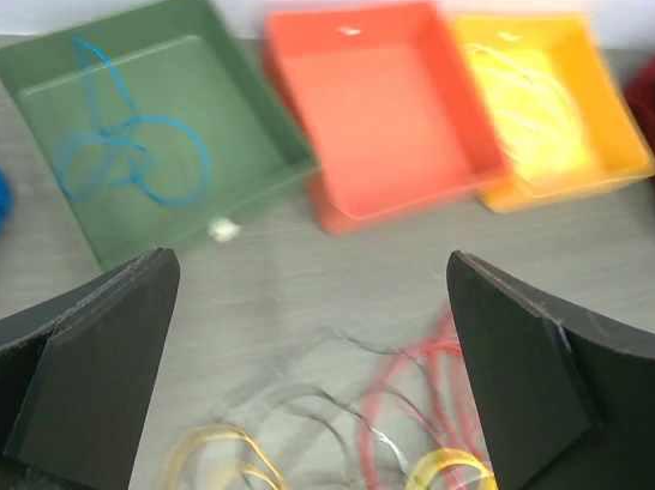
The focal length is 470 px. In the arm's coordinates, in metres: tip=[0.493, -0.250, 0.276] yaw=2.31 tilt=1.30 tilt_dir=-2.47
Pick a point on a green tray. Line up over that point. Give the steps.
Green tray: at (186, 73)
Spot straight below the gripper: (232, 351)
Error right in the picture ≈ -0.063 m
Error up in the picture ≈ 0.248 m
Picture right, in the arm's axes = (cos(yaw), sin(yaw)) = (cos(2.31), sin(2.31)) = (-0.674, 0.739)
Picture up, in the arm's axes = (-sin(yaw), cos(yaw)) = (-0.739, -0.674)
Move = error right × picture right + error up × picture up = -0.063 × (-0.674, 0.739) + 0.248 × (-0.739, -0.674) = (-0.141, -0.214) m
New position = tip + move = (0.493, -0.250) + (-0.141, -0.214) = (0.352, -0.464) m
Length of the move = √((-0.141)² + (-0.214)²) = 0.256 m
Lined up before moving (within 0.02 m)? 0.256 ≥ 0.02, so no
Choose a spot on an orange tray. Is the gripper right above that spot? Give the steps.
Orange tray: at (376, 82)
Spot straight below the gripper: (232, 351)
Error right in the picture ≈ 0.129 m
Error up in the picture ≈ 0.278 m
Picture right, in the arm's axes = (cos(yaw), sin(yaw)) = (cos(2.31), sin(2.31)) = (-0.674, 0.739)
Picture up, in the arm's axes = (-sin(yaw), cos(yaw)) = (-0.739, -0.674)
Move = error right × picture right + error up × picture up = 0.129 × (-0.674, 0.739) + 0.278 × (-0.739, -0.674) = (-0.292, -0.092) m
New position = tip + move = (0.493, -0.250) + (-0.292, -0.092) = (0.201, -0.342) m
Length of the move = √((-0.292)² + (-0.092)²) = 0.306 m
Lined up (within 0.02 m)? 0.306 ≥ 0.02, so no
